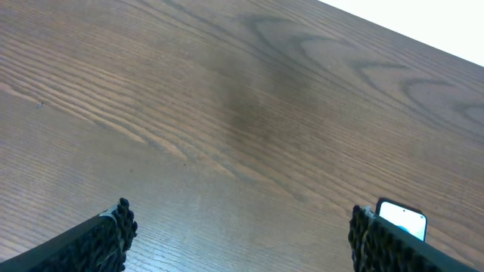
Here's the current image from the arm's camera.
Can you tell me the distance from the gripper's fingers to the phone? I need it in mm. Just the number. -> 363
